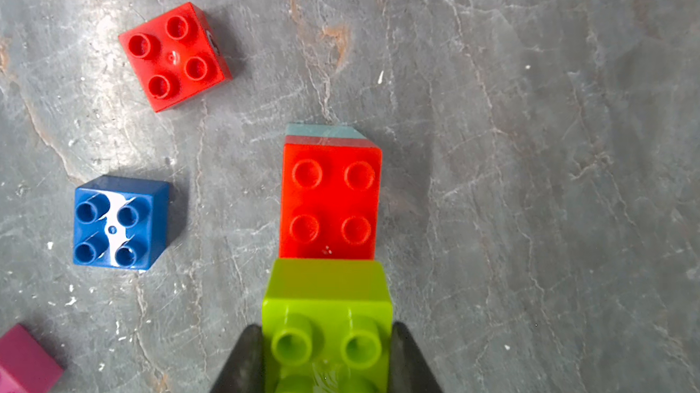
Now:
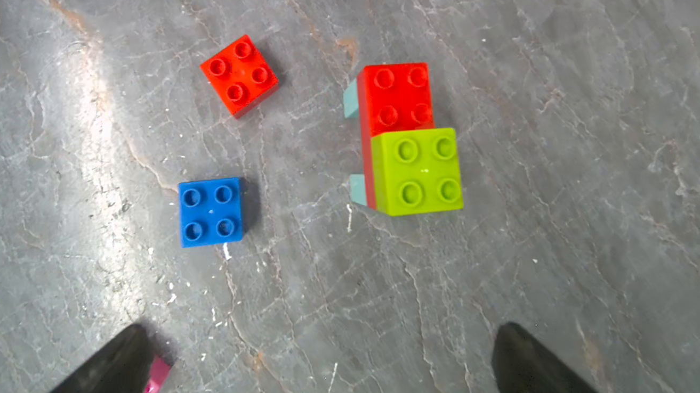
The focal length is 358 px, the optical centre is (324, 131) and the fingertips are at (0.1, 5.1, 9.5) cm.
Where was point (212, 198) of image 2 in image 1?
[113, 218]
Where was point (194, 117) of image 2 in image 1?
[117, 95]
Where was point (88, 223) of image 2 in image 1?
out of view
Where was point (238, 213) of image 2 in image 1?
[147, 237]
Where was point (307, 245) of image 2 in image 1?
[237, 276]
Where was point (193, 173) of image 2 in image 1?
[108, 167]
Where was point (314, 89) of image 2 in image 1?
[281, 89]
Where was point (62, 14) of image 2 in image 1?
out of view
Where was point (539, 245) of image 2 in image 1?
[518, 332]
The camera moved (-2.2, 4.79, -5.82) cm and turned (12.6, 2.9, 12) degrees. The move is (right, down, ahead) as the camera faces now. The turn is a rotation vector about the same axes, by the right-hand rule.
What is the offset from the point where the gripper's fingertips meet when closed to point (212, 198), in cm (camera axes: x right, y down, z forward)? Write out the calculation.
Match in image 1: (113, 218)
Lens distortion: small
Corrected for the turn = (113, 218) rotated by (-12.6, -2.9, -12) degrees = (100, 363)
Parallax in y = 363 - 198 = 165 px
Pixels from centre = 363 - 131 = 232 px
Depth = (focal length * move down - pixels from centre * move ahead) / parallax = (358 * 4.79 - 232 * (-5.82)) / 165 = (1714.82 - (-1350.24)) / 165 = 3065.06 / 165 = 18.6 cm
Right of the camera: about -5.8 cm
Down from the camera: about 3.2 cm
From the fingertips = (right, down, depth) - fingertips = (-5.8, 3.2, 18.6) - (0.1, 5.1, 9.5) = (-5.9, -1.9, 9.1) cm
Would the fingertips close on that exact spot? no
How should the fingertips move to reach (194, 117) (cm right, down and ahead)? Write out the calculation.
Match in image 1: (117, 95)
Lens distortion: small
Corrected for the turn = (117, 95) rotated by (-12.6, -2.9, -12) degrees = (94, 222)
Parallax in y = 222 - 117 = 105 px
Pixels from centre = 222 - 131 = 91 px
Depth = (focal length * move down - pixels from centre * move ahead) / parallax = (358 * 4.79 - 91 * (-5.82)) / 105 = (1714.82 - (-529.62)) / 105 = 2244.44 / 105 = 21.4 cm
Right of the camera = (x - centre x) * depth / focal length = (194 - 324) * 21.4 / 358 = -7.8 cm
Down from the camera = (y - centre y) * depth / focal length = (117 - 131) * 21.4 / 358 = -0.8 cm
From the fingertips = (right, down, depth) - fingertips = (-7.8, -0.8, 21.4) - (0.1, 5.1, 9.5) = (-7.9, -5.9, 11.9) cm
Would the fingertips close on that exact spot? no
